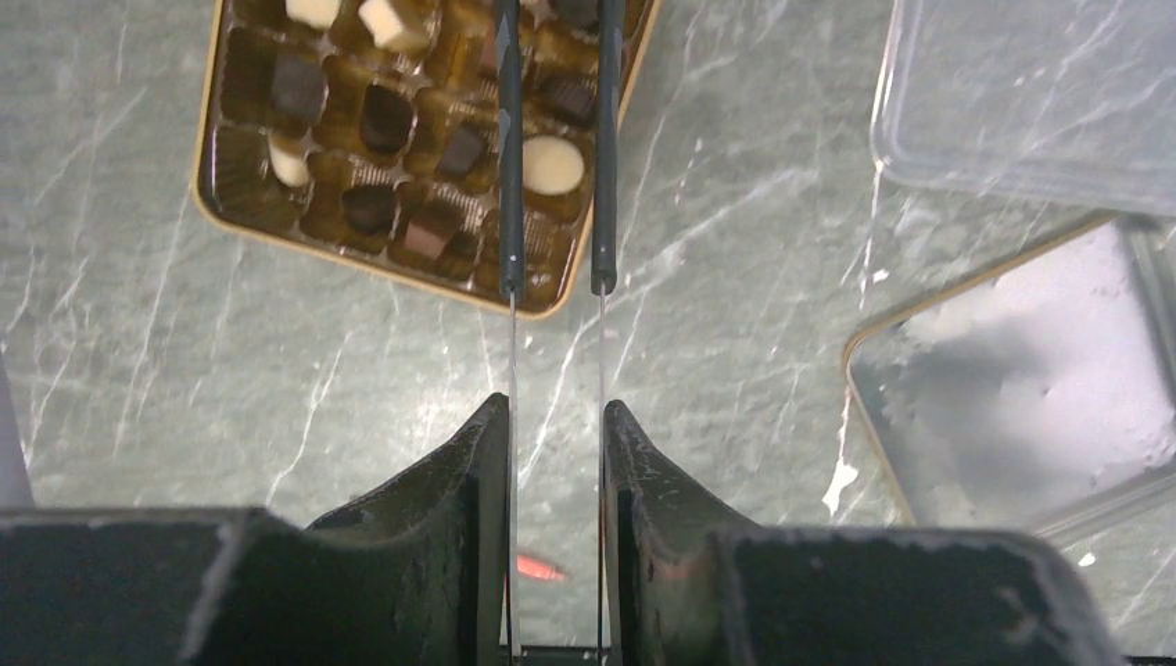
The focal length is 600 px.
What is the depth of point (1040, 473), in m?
0.372
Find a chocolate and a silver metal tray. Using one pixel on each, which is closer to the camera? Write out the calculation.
Chocolate: at (386, 117), depth ≈ 27.5 cm
Silver metal tray: at (1014, 378), depth ≈ 35.6 cm
Compare the depths: 27.5 < 35.6
Closer to the camera: chocolate
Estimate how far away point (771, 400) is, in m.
0.359
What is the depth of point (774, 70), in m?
0.315
